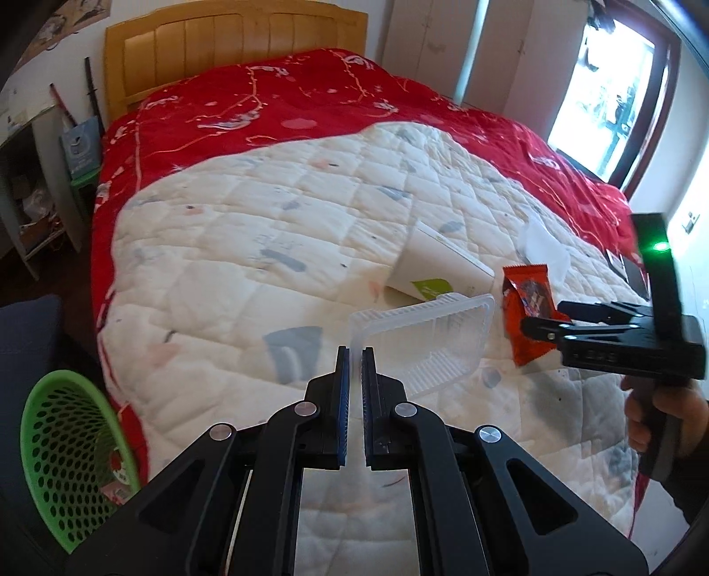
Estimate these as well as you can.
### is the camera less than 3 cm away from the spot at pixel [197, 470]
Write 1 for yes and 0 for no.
0

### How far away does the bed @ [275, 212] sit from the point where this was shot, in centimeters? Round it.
~29 cm

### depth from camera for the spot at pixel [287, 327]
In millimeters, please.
~190 mm

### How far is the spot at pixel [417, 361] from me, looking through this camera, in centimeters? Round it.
~16 cm

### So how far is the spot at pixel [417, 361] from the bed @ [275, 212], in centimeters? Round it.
~22 cm

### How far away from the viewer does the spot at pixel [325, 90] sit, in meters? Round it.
~1.01 m

